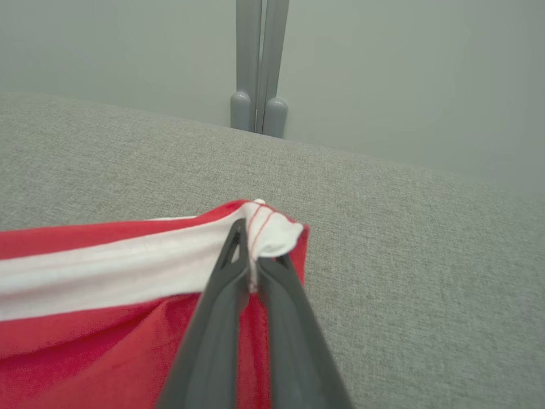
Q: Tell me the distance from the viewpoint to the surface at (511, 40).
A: 37.7 cm from the camera.
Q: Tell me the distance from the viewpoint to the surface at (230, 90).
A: 51.1 cm from the camera.
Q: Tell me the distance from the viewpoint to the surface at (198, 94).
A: 53.0 cm from the camera.
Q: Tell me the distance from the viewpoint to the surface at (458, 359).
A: 14.2 cm from the camera.
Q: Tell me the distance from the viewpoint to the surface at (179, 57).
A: 47.9 cm from the camera.
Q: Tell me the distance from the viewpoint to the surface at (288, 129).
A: 55.4 cm from the camera.
